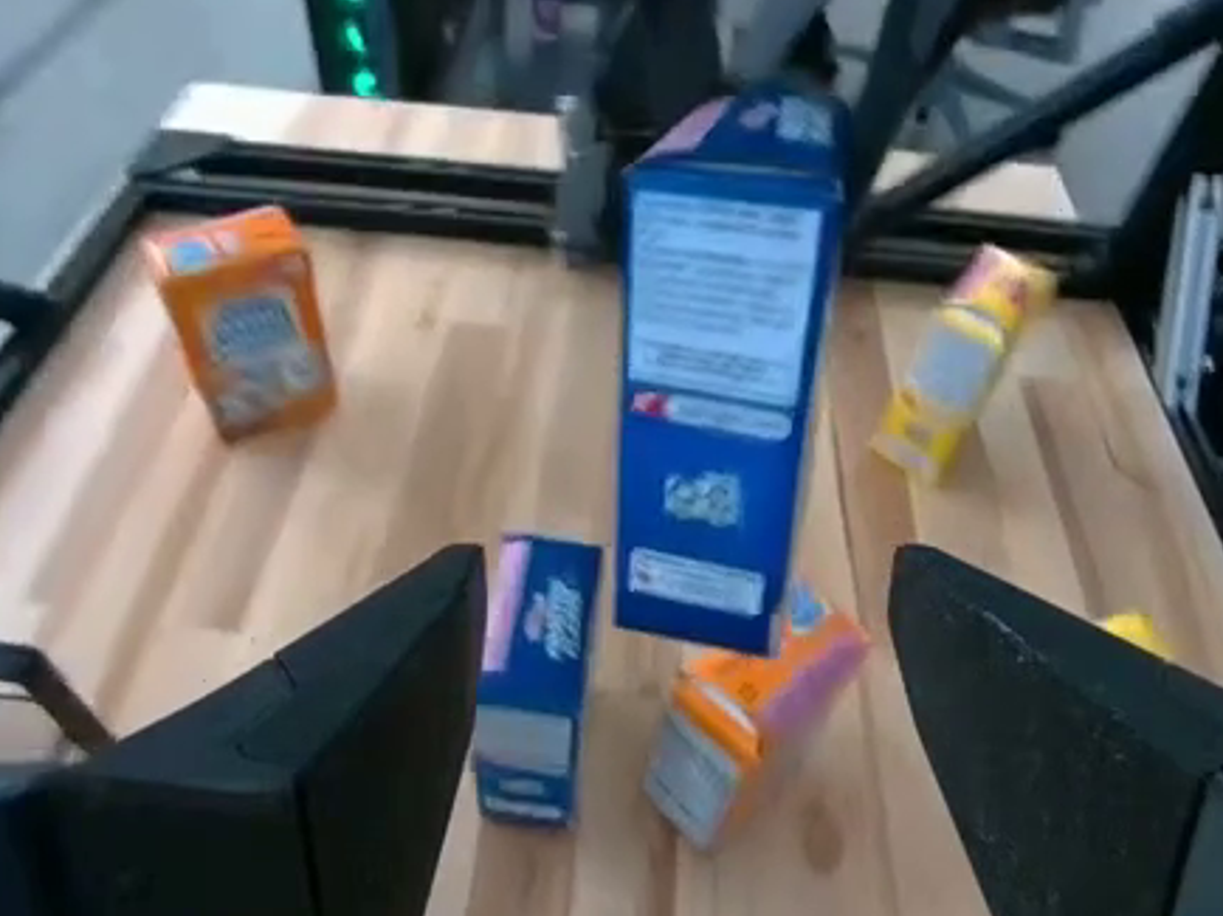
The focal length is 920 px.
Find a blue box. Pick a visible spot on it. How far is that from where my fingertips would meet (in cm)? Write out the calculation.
Where the fingertips would meet: at (702, 590), depth ≈ 11.0 cm
Blue box: at (736, 364), depth ≈ 18.7 cm
Forward = object depth - fingertip depth = 18.7 - 11.0 = 7.7 cm
Right of the fingertips ≈ 1.4 cm
Down from the fingertips ≈ -3.3 cm
Distance = √(forward² + right² + down²) = √(7.7² + 1.4² + (-3.3)²) = 8.5 cm
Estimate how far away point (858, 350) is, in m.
0.634
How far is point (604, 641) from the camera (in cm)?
47.2
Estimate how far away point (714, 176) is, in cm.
17.4
